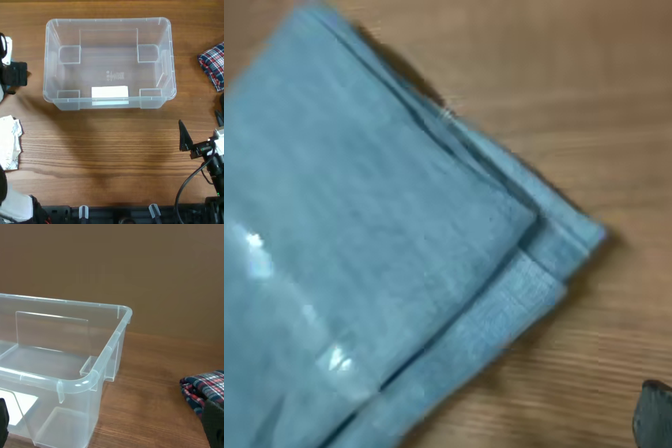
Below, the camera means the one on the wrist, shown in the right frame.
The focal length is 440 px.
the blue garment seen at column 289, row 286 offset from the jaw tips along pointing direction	93 mm
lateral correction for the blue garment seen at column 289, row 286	left by 58 mm
